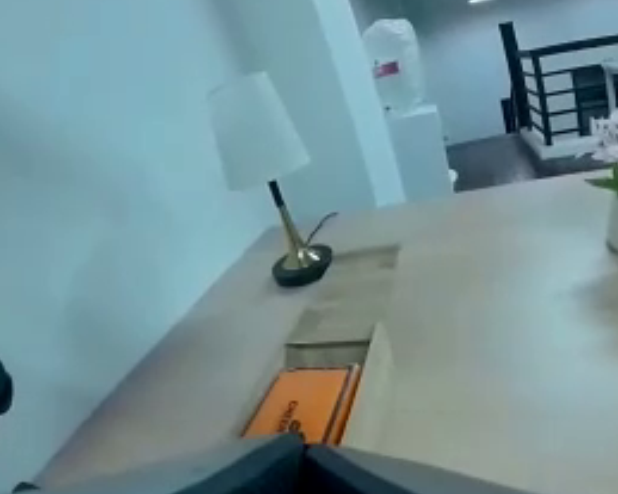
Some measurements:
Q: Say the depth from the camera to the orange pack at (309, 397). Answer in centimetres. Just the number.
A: 31
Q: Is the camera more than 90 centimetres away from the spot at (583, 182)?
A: No.
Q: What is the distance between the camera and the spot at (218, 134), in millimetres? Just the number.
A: 592
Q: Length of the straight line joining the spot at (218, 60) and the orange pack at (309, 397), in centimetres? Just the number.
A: 95
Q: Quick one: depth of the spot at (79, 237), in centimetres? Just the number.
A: 56
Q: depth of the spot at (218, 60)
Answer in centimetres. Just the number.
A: 95
